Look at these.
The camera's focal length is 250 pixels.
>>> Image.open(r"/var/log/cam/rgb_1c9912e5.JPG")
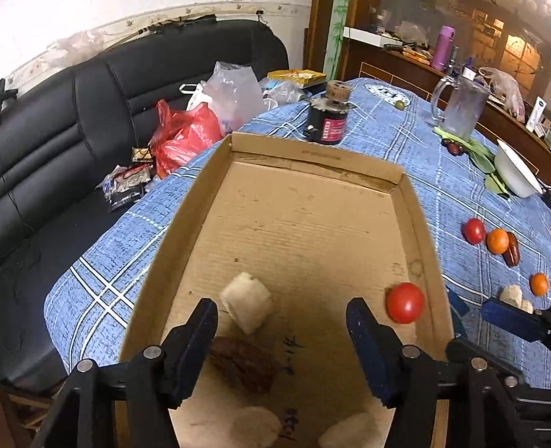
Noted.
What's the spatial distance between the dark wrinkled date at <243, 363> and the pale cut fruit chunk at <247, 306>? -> 1.3 inches
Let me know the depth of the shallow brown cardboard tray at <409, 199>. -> 9.3 inches
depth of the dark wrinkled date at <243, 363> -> 4.8 inches
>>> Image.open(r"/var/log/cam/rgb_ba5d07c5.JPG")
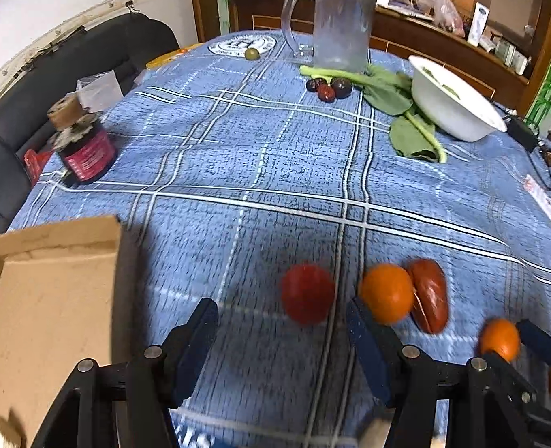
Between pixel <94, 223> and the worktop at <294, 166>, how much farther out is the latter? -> 2.7 inches
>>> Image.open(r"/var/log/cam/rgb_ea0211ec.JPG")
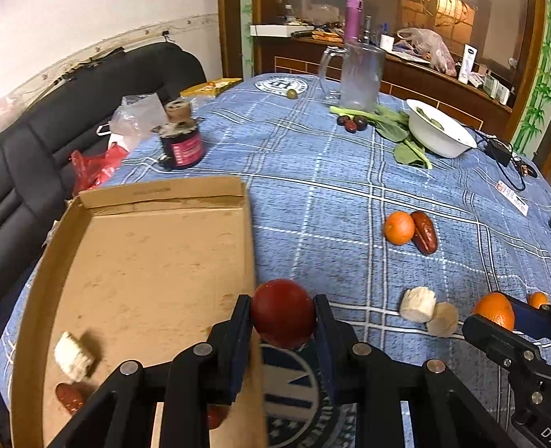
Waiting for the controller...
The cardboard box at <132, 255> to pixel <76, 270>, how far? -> 2.9 inches
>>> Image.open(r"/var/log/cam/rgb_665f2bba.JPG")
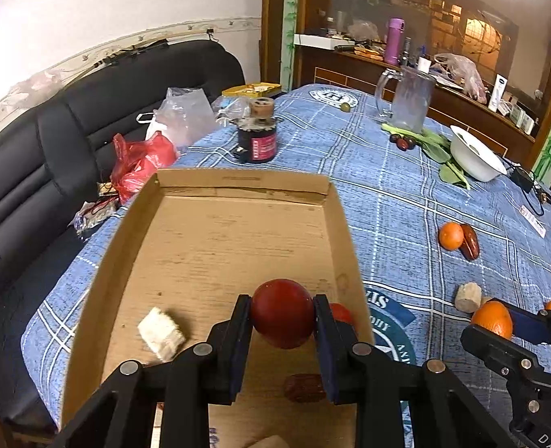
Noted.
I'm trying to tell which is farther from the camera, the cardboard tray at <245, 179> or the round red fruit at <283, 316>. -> The cardboard tray
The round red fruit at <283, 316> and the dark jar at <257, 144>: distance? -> 10.8 inches
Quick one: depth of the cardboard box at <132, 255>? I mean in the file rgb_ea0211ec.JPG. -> 8.4 inches
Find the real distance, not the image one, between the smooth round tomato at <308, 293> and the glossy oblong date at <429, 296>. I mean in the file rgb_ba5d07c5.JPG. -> 2.8 inches
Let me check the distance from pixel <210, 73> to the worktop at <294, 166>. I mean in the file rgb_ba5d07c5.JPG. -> 8.8 inches
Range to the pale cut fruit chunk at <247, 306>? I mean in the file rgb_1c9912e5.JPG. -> 5.5 inches
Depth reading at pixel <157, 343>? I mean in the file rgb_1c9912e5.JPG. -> 5.5 inches
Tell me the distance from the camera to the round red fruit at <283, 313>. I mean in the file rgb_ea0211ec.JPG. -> 4.0 inches
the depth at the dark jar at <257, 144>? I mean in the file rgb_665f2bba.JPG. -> 13.0 inches
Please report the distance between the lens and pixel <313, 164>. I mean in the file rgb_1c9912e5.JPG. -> 10.7 inches
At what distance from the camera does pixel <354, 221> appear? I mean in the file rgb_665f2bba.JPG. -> 10.9 inches
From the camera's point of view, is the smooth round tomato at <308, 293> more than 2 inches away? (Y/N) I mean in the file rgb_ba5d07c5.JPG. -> Y
